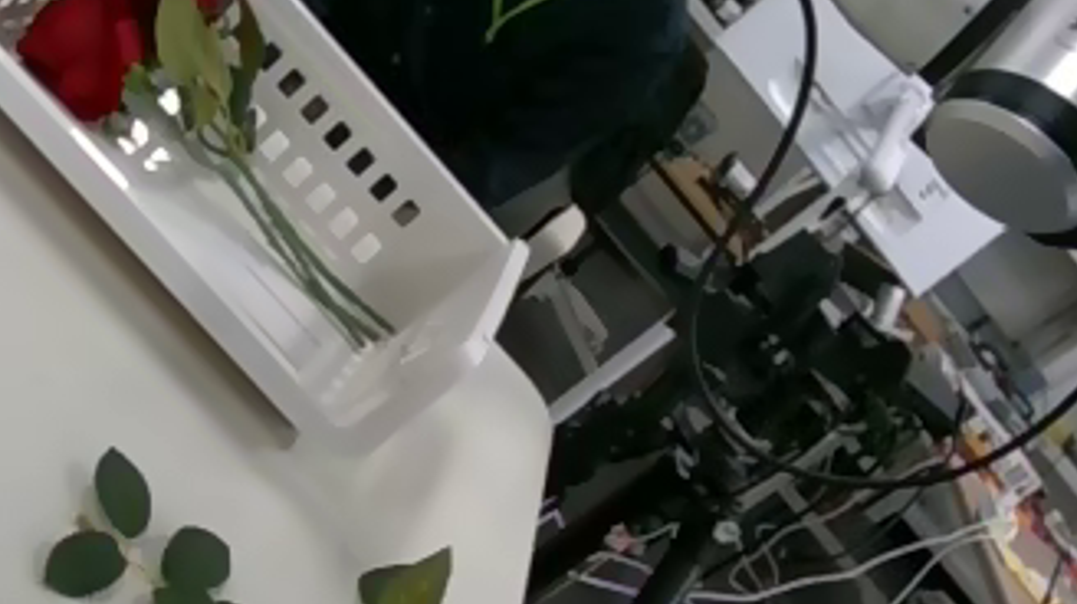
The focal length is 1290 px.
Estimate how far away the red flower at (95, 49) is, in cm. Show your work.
True size: about 6.0 cm
Edges: (49, 3), (123, 77)
Size in pixels = sqrt((123 - 49)^2 + (77 - 3)^2) = 105 px
Depth = focal length * true size / size in pixels = 1290 * 6.0 / 105 = 73.7 cm
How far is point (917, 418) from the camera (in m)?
1.15
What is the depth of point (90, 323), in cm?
68.1
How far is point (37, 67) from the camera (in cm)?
76.8
